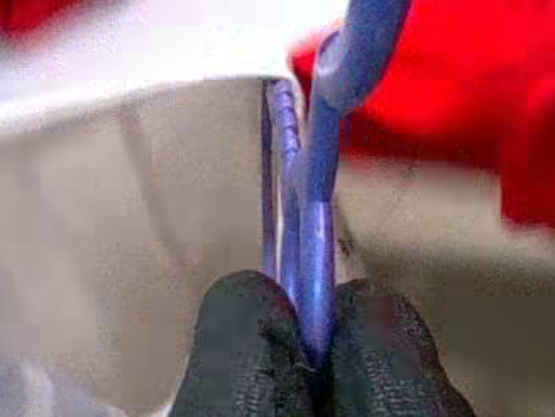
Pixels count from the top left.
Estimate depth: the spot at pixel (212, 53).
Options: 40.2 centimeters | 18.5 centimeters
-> 40.2 centimeters
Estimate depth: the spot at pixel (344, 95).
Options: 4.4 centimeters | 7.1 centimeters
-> 7.1 centimeters
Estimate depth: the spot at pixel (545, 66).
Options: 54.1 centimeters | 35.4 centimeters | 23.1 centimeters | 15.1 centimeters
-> 23.1 centimeters
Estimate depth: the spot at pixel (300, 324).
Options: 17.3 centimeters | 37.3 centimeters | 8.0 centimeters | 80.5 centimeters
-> 8.0 centimeters
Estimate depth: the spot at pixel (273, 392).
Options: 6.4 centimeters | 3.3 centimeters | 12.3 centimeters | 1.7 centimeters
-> 6.4 centimeters
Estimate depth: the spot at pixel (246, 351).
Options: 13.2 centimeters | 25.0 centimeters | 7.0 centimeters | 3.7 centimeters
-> 7.0 centimeters
